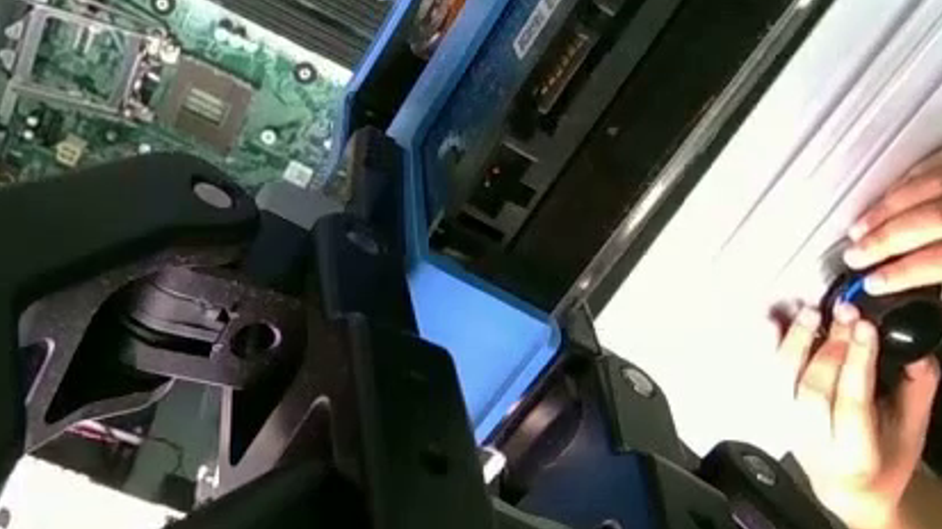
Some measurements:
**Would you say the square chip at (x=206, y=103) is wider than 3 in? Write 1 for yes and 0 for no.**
0

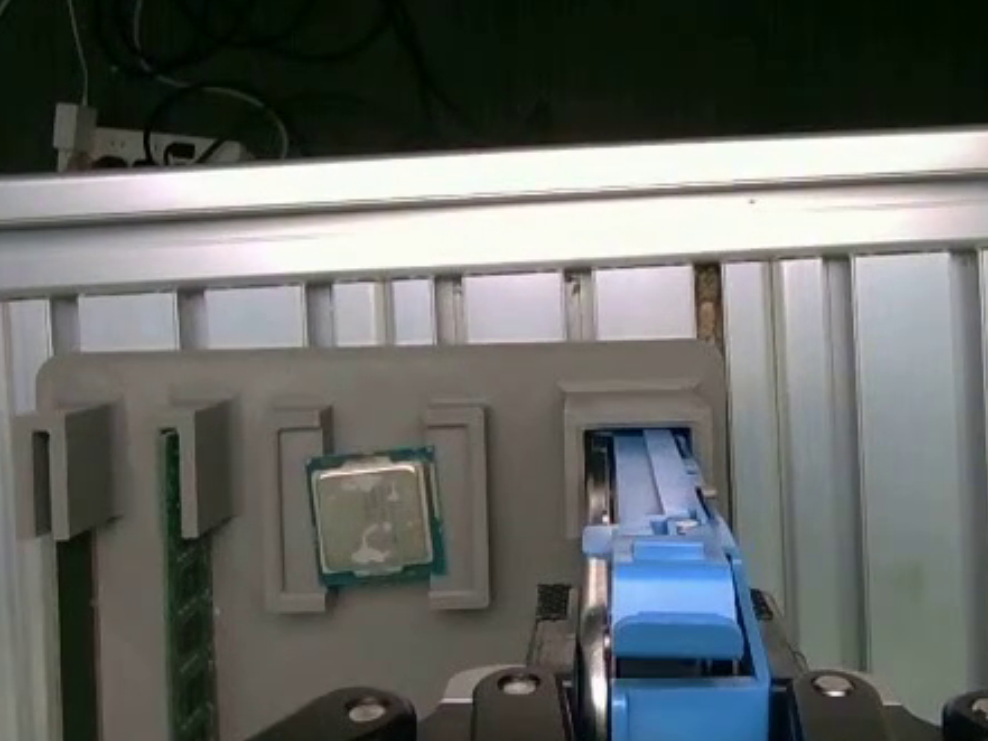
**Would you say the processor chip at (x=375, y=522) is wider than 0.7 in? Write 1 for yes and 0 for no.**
1

